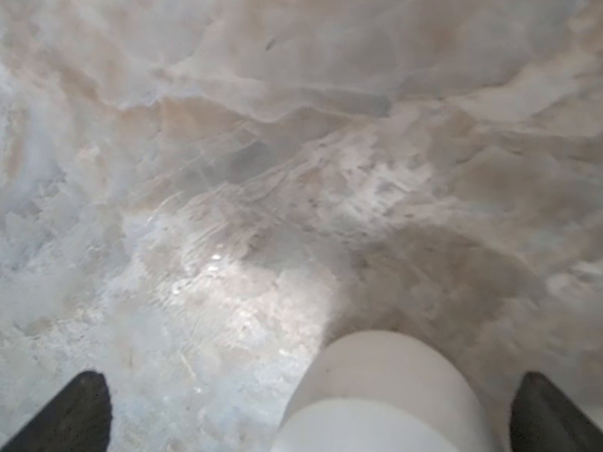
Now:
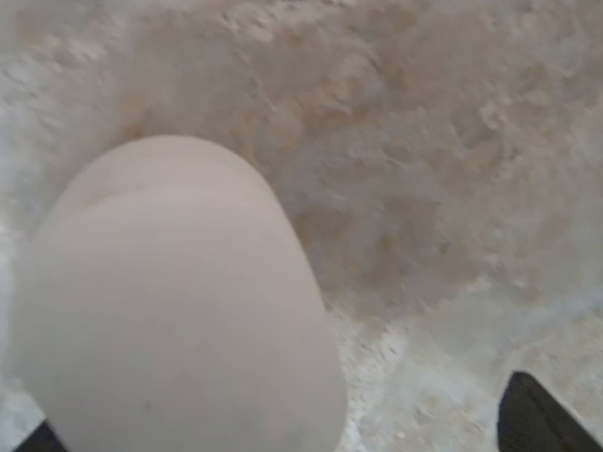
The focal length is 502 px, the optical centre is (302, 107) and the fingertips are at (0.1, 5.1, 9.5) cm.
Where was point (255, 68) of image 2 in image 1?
[180, 322]
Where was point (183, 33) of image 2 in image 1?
[136, 302]
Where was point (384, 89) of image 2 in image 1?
[269, 334]
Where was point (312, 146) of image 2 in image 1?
[230, 373]
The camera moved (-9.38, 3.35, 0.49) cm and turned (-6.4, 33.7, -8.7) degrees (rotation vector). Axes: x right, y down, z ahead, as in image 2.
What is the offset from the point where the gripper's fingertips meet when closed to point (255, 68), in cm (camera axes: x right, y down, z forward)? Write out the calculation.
In image 1: (180, 322)
Lens distortion: small
With the camera's turn undone = (180, 322) rotated by (6.4, -33.7, 8.7) degrees = (-271, 279)
Disparity in x = -271 - 255 = -526 px
Pixels from centre = -271 - 302 = -573 px
Depth = (focal length * move right - pixels from centre * move ahead) / disparity = (502 * (-9.38) - (-573) * 0.49) / (-526) = (-4708.76 - (-280.77)) / (-526) = -4427.99 / (-526) = 8.4 cm
Right of the camera = (x - centre x) * depth / focal length = (255 - 302) * 8.4 / 502 = -0.8 cm
Down from the camera = (y - centre y) * depth / focal length = (68 - 107) * 8.4 / 502 = -0.7 cm
From the fingertips = (right, down, depth) - fingertips = (-0.8, -0.7, 8.4) - (0.1, 5.1, 9.5) = (-0.9, -5.8, -1.1) cm
Between the fingers? no
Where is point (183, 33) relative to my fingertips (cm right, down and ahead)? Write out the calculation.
In image 1: (136, 302)
Lens distortion: small
With the camera's turn undone = (136, 302) rotated by (6.4, -33.7, 8.7) degrees = (-364, 256)
Disparity in x = -364 - 183 = -547 px
Pixels from centre = -364 - 302 = -666 px
Depth = (focal length * move right - pixels from centre * move ahead) / disparity = (502 * (-9.38) - (-666) * 0.49) / (-547) = (-4708.76 - (-326.34)) / (-547) = -4382.42 / (-547) = 8.0 cm
Right of the camera = (x - centre x) * depth / focal length = (183 - 302) * 8.0 / 502 = -1.9 cm
Down from the camera = (y - centre y) * depth / focal length = (33 - 107) * 8.0 / 502 = -1.2 cm
From the fingertips = (right, down, depth) - fingertips = (-1.9, -1.2, 8.0) - (0.1, 5.1, 9.5) = (-2.0, -6.3, -1.5) cm
Between the fingers? no
